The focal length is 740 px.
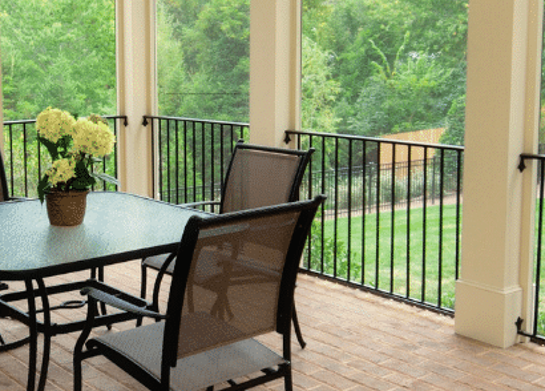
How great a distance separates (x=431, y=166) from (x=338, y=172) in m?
0.57

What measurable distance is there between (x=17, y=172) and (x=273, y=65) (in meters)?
2.28

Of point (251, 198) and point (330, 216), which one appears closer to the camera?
point (251, 198)

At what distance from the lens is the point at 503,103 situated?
11.5 feet

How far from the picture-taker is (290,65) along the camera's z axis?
15.5ft

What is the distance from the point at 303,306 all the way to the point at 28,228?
5.87 feet

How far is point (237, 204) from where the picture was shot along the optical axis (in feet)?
12.0

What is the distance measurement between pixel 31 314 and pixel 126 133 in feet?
11.6

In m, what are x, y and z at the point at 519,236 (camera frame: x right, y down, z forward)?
(1.16, 0.18, 3.70)

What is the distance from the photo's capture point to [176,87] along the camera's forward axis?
5.75m

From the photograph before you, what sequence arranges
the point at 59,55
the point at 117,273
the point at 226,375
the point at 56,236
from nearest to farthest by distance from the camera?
the point at 226,375, the point at 56,236, the point at 117,273, the point at 59,55

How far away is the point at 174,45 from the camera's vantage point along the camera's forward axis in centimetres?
568

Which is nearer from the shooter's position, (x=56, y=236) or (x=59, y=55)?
(x=56, y=236)

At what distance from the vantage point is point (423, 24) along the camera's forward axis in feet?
13.8

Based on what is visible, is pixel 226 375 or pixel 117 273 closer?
pixel 226 375

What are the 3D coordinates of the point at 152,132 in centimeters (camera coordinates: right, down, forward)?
(-98, -51, 592)

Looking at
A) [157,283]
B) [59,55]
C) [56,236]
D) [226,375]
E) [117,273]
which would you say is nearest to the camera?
[226,375]

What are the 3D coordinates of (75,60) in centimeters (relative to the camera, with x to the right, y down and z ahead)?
(-158, -107, 571)

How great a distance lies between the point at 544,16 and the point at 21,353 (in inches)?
114

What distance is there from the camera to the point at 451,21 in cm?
409

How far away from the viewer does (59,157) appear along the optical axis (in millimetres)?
2844

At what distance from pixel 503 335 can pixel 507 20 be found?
1.47m

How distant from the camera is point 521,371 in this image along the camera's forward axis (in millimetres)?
3409
